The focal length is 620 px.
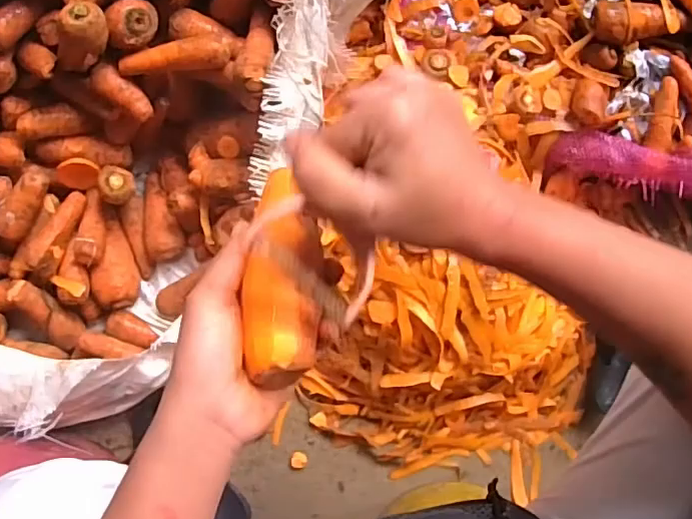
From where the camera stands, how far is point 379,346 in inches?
29.17

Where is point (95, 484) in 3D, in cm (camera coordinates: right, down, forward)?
(-16.7, 15.2, 37.1)

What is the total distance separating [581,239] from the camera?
28.1 cm

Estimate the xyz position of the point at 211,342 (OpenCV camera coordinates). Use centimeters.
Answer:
(-6.9, 4.2, 30.8)

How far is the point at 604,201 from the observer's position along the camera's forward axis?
0.81 meters

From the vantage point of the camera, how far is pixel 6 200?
2.424ft

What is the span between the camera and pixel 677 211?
31.71 inches

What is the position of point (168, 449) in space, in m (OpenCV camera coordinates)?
(-0.090, 0.098, 0.296)

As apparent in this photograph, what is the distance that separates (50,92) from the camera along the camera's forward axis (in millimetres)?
749

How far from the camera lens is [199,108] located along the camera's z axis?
823mm

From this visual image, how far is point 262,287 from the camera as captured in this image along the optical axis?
12.81 inches

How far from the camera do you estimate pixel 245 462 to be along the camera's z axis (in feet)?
2.79
